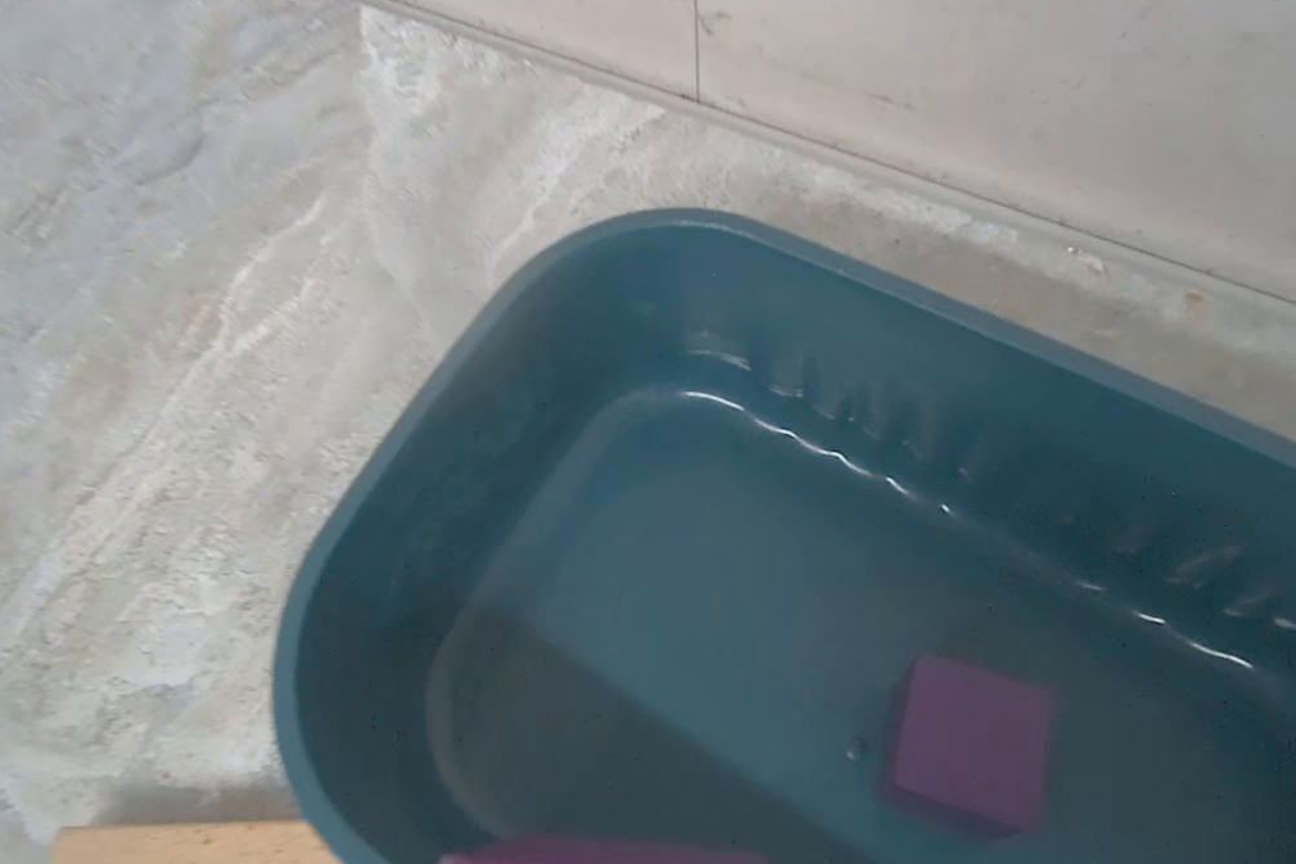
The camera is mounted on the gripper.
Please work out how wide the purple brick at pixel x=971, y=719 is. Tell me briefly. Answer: About 1.3 inches.
